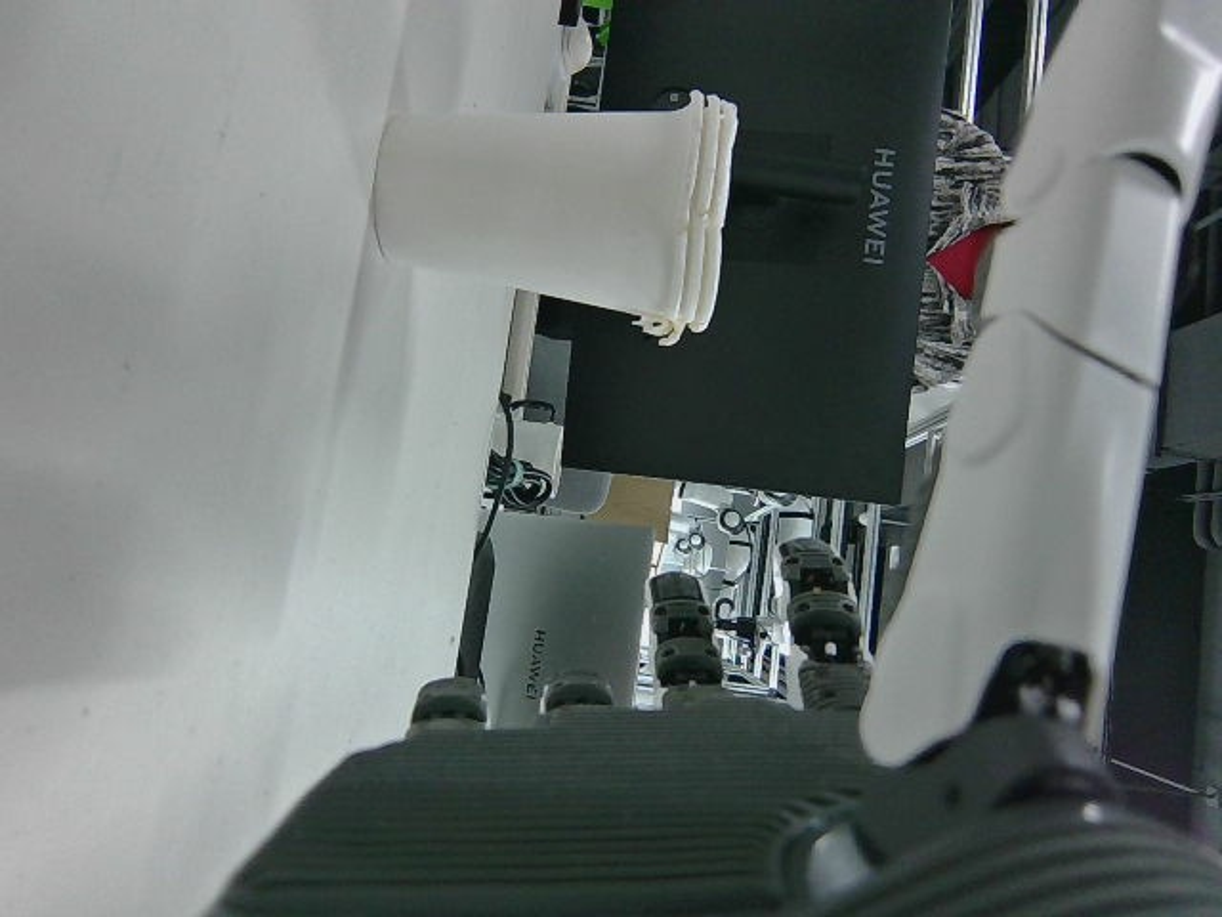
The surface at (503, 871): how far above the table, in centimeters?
9.6

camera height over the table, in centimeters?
10.3

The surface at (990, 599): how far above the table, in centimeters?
13.6

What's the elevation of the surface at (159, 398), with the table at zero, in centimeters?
0.0

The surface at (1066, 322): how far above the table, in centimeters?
14.2

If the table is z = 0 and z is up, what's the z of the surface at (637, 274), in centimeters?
9.2

